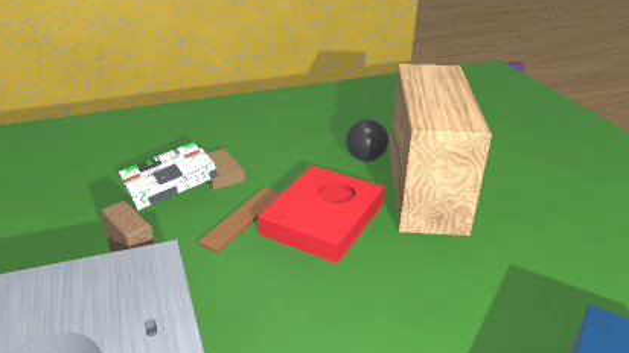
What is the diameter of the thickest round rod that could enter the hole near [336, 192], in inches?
1.2
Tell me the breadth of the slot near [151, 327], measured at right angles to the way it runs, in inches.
0.2
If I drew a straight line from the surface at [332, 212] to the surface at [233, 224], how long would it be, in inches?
3.1
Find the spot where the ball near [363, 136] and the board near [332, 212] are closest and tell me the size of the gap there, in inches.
1.6
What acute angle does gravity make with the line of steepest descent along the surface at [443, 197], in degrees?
0
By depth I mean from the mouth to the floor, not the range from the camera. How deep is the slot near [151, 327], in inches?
0.4
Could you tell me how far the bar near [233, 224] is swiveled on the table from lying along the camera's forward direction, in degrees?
30
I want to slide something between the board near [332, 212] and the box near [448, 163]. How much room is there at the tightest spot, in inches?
0.4
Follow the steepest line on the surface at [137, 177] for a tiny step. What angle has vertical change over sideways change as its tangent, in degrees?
9
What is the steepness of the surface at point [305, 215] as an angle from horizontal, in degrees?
0
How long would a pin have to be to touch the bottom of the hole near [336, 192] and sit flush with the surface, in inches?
0.2
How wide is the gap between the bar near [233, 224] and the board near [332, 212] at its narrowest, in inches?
0.4
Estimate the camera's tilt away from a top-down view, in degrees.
58
